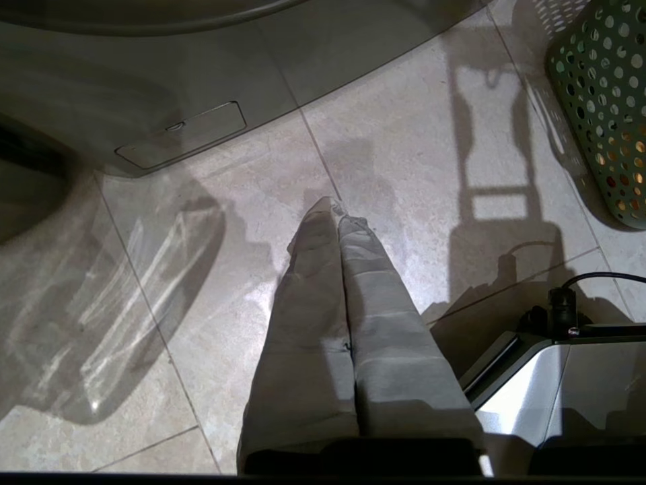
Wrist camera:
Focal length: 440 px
1. Find the distance between point (x=76, y=279) and the camera.
0.669 meters
2. Find the distance between the basket at (x=638, y=102) and the camera.
0.551 meters
3. Find the distance between point (x=331, y=56) and the camera.
0.569 meters
4. Find the distance between point (x=244, y=26) and the camera.
0.413 meters
5. Find the distance between point (x=443, y=174) and the camera.
0.705 meters
6. Find the distance between point (x=585, y=300) and the camera.
0.709 meters
7. Between point (x=525, y=370) and point (x=72, y=197), which is nearer the lens?
point (x=525, y=370)
8. Distance, the basket at (x=638, y=102) to point (x=443, y=174)?
0.254 meters
